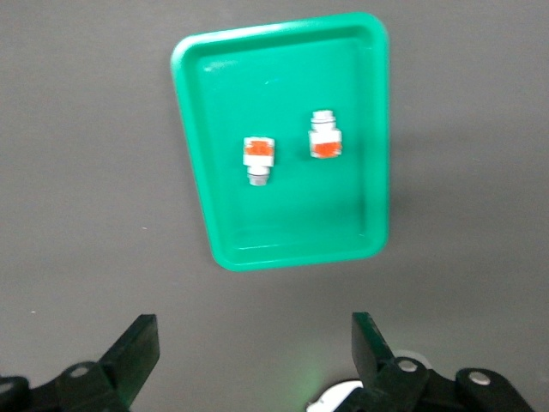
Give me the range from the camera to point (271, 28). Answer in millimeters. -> 397 mm.
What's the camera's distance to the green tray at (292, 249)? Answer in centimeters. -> The green tray at (292, 249) sits about 52.1 cm away.
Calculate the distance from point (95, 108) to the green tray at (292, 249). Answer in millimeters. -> They're about 344 mm apart.
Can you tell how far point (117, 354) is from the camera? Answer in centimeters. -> Somewhere near 11.6 cm.
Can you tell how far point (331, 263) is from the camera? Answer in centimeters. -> Roughly 54.3 cm.
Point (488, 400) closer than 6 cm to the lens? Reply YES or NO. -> NO
